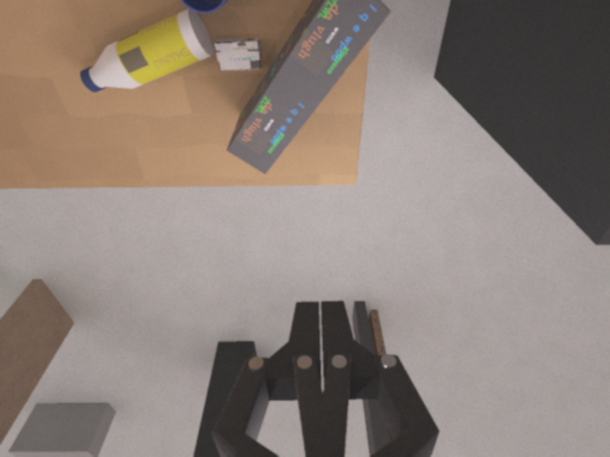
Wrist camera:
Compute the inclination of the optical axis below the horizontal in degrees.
approximately 50 deg
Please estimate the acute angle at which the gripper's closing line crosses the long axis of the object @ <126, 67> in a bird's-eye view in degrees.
approximately 17 deg
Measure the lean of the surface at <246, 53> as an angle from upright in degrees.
approximately 90 deg
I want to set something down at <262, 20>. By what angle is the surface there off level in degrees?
approximately 0 deg
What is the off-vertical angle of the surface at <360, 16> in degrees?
approximately 90 deg
